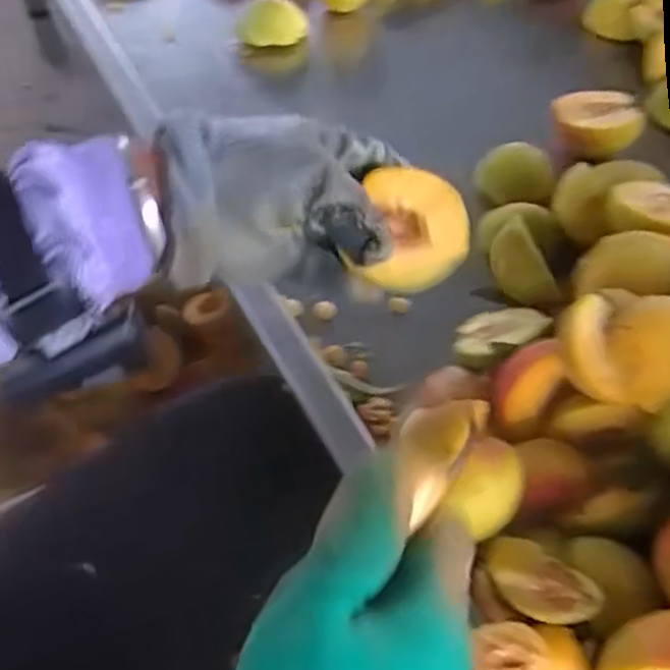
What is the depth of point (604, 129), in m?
0.568
